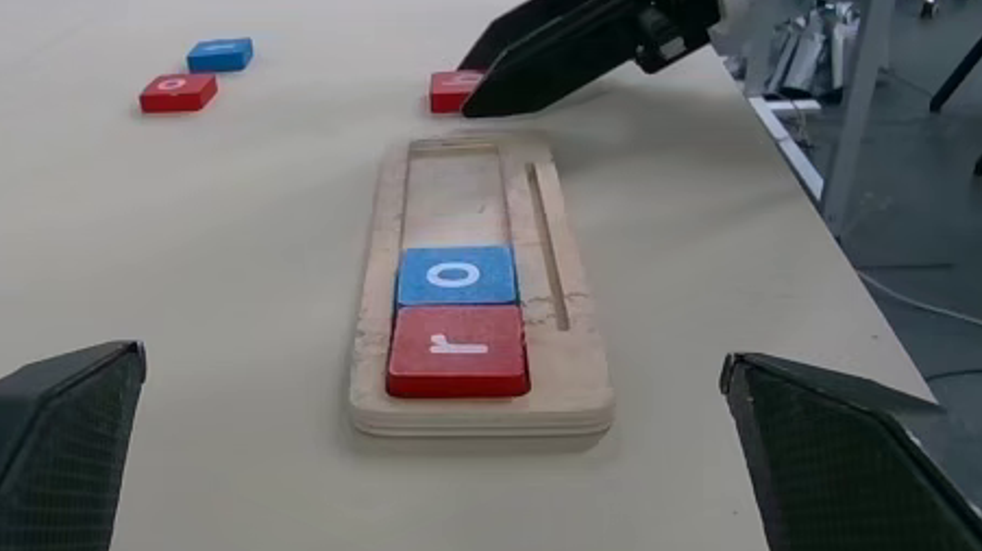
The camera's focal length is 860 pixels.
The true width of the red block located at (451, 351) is 1.2 inches.
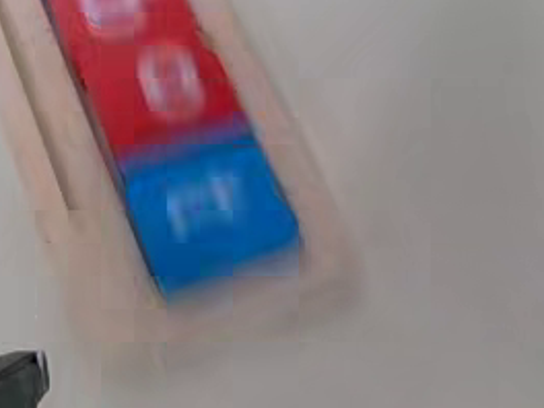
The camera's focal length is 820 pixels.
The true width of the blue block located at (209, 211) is 1.3 inches.
